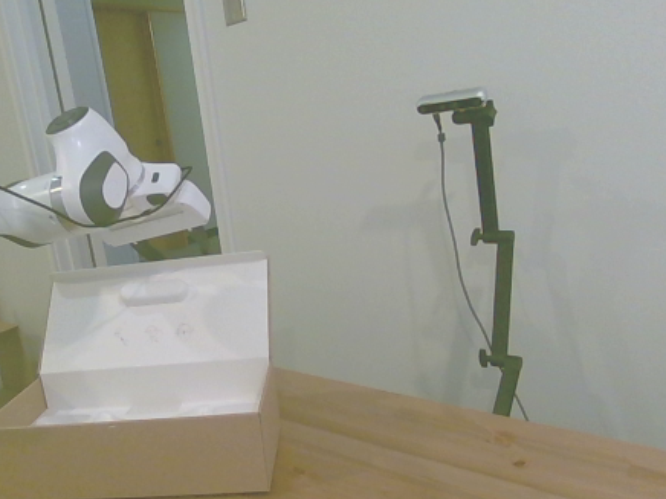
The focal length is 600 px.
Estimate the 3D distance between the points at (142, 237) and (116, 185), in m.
0.194
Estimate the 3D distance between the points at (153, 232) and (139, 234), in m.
0.025
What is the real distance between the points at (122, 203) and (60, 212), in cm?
8.3
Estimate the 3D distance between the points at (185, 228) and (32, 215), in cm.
24.9
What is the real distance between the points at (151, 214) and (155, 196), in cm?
6.6
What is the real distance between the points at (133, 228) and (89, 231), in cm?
17.1
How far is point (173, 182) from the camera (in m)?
0.910
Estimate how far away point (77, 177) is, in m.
0.792
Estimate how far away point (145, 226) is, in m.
0.987
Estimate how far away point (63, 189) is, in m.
0.794
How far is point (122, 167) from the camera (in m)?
0.844
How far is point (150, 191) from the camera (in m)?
0.906
